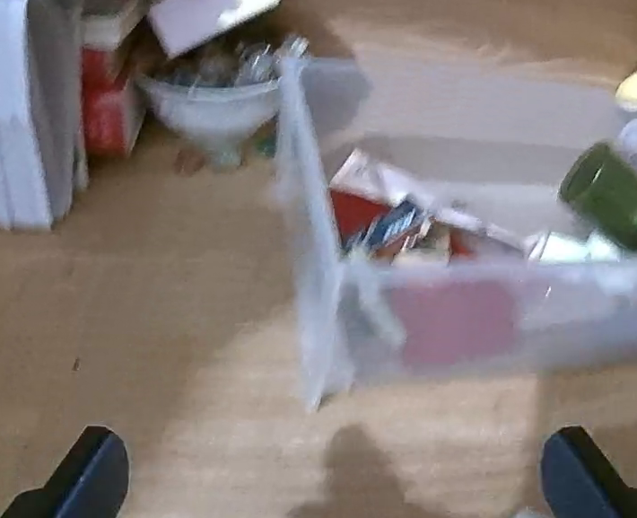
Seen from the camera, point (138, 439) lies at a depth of 7.8 in.
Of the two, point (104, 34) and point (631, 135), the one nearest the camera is point (104, 34).
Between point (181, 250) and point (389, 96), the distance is 5.6 in.
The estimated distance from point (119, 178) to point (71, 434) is 6.8 in.
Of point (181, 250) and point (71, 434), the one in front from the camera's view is point (71, 434).
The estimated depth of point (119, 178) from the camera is 12.6 in.
